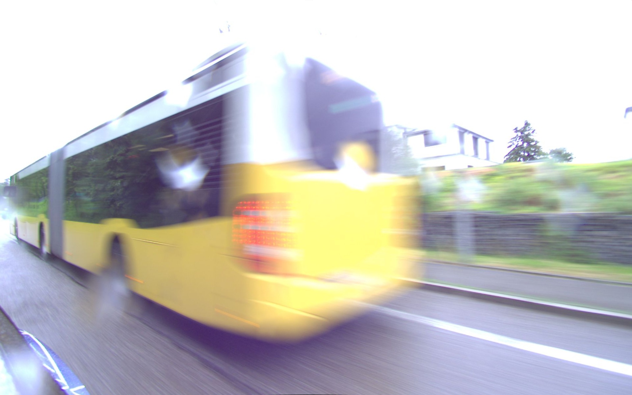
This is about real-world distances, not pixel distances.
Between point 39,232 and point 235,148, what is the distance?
9.12 meters

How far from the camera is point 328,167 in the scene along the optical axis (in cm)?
203

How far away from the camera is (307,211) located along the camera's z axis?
7.26 ft

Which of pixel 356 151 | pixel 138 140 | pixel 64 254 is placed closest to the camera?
pixel 356 151

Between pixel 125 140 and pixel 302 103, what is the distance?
3463 mm

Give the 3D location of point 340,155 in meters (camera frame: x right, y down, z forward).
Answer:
(0.19, -0.26, 2.13)

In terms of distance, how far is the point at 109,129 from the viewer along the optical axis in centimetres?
509

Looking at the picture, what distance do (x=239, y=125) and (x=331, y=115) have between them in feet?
3.85

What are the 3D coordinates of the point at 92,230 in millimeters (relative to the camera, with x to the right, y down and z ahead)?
(-3658, 559, 5497)

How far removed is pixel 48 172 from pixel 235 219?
240 inches

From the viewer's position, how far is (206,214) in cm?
344

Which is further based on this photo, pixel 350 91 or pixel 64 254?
pixel 64 254

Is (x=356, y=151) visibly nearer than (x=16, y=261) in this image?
Yes

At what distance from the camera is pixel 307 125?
2.31 meters

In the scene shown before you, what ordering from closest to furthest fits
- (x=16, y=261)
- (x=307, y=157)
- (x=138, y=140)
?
(x=307, y=157) → (x=138, y=140) → (x=16, y=261)

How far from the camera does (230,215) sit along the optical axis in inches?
201

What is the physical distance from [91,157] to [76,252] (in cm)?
196

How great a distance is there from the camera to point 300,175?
226cm

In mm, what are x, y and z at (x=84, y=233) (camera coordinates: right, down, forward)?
(-4022, 635, 5818)

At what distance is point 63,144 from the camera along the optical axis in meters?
7.13

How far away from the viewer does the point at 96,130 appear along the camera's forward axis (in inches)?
217

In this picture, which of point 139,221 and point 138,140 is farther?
point 138,140

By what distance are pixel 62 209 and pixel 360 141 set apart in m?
7.58
